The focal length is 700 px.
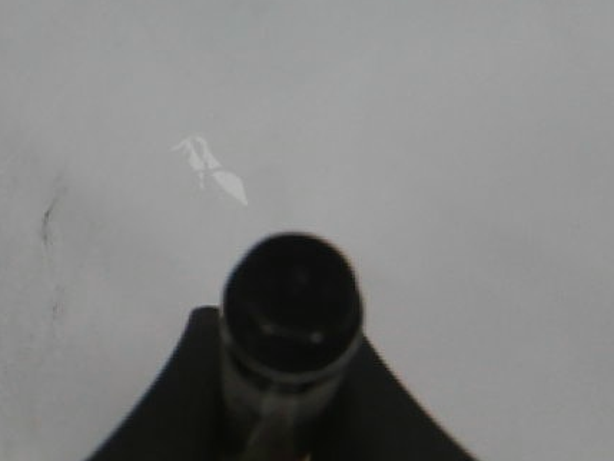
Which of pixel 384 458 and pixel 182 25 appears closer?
pixel 384 458

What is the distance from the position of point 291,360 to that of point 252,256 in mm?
13

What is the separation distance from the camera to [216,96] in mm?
217

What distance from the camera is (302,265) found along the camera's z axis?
0.268ft

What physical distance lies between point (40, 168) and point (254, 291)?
6.43 inches

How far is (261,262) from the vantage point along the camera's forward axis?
0.262ft

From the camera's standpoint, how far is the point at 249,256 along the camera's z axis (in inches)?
3.28

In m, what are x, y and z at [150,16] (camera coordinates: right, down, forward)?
(-0.053, -0.073, 0.231)

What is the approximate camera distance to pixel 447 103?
217 mm

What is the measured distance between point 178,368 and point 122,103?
0.477 ft

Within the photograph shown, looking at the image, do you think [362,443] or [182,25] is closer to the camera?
[362,443]

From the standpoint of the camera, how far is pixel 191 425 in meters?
0.081

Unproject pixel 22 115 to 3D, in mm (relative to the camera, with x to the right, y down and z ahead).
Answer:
(-94, -38, 227)

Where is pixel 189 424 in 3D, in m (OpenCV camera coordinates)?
(-0.013, 0.022, 0.081)

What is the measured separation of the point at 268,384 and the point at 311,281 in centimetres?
1.4

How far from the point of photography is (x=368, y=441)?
7.9 cm

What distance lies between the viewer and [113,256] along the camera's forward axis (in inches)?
8.25

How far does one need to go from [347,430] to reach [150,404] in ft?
0.076

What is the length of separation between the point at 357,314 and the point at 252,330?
0.014 metres

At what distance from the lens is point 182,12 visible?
0.231m
